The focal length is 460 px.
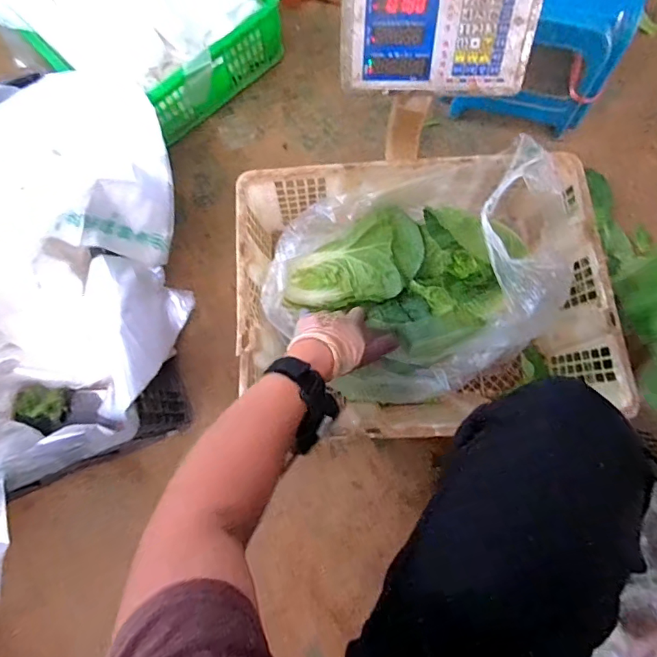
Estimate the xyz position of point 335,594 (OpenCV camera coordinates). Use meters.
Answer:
(0.010, 0.395, 0.752)

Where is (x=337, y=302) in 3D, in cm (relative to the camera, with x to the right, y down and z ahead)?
(1.2, -4.2, 67.5)

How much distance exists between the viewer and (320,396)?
48.8 cm

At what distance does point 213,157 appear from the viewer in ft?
2.927

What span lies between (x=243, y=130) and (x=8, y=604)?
2.984 ft

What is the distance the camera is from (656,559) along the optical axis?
724mm

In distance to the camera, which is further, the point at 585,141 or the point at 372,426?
the point at 585,141

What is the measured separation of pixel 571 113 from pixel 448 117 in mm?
229

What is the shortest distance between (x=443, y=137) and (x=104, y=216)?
666 mm

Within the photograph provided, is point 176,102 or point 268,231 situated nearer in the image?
point 268,231

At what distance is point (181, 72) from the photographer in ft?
2.495

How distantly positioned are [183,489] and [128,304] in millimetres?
355

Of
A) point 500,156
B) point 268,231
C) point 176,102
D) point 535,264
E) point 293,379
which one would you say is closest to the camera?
point 293,379

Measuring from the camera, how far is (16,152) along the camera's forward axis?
62.0cm

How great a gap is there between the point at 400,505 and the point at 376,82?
2.094 ft

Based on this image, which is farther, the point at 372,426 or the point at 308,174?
the point at 308,174

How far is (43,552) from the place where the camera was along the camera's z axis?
0.773 metres

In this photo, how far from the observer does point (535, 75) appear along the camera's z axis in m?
0.873

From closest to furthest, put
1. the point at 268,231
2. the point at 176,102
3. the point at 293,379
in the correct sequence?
the point at 293,379, the point at 268,231, the point at 176,102

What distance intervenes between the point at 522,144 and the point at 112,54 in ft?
2.507

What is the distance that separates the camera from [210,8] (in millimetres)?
805

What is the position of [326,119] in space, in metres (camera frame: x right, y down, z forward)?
(-0.004, -0.436, 0.897)

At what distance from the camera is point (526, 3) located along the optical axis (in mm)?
510
